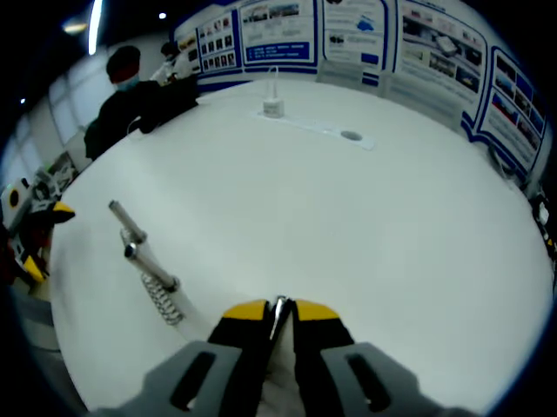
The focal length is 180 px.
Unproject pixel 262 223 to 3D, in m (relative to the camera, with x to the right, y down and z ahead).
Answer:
(-0.018, 0.008, 0.169)

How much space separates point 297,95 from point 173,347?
65.6 centimetres

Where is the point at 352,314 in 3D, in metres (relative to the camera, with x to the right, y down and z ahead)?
(0.052, 0.072, 0.112)

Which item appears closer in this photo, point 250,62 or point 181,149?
point 181,149

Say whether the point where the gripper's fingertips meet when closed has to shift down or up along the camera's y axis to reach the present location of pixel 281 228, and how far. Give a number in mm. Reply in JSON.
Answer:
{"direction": "up", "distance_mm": 50}

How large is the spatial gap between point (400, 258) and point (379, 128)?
32.2 centimetres

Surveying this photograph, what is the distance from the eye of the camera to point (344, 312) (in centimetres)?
11.3

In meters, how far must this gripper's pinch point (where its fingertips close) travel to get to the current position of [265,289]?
0.017

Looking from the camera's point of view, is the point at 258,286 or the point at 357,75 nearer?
the point at 258,286

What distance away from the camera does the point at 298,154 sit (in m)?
0.246

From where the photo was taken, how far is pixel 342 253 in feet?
0.477

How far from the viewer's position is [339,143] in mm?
268

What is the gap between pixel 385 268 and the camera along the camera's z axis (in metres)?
0.132

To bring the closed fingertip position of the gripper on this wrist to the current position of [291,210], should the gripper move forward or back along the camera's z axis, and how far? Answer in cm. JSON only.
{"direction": "forward", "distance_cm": 5.2}

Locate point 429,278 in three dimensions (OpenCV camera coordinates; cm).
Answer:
(13.6, 5.8, 12.0)

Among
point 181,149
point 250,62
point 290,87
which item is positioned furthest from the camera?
point 250,62

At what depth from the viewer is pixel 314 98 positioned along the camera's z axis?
0.475 metres

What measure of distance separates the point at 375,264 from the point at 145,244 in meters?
0.224

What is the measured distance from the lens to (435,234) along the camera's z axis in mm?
150

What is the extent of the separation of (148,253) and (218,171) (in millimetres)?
135

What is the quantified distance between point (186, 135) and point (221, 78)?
10.165ft

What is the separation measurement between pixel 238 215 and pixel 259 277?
0.069 meters

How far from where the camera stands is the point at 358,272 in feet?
0.436

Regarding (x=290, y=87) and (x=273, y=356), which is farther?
(x=290, y=87)

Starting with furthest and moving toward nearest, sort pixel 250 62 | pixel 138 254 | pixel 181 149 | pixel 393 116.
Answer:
pixel 250 62, pixel 393 116, pixel 181 149, pixel 138 254

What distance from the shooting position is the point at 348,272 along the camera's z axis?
5.27 inches

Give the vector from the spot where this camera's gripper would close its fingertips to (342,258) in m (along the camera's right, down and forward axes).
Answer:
(0.046, -0.026, 0.017)
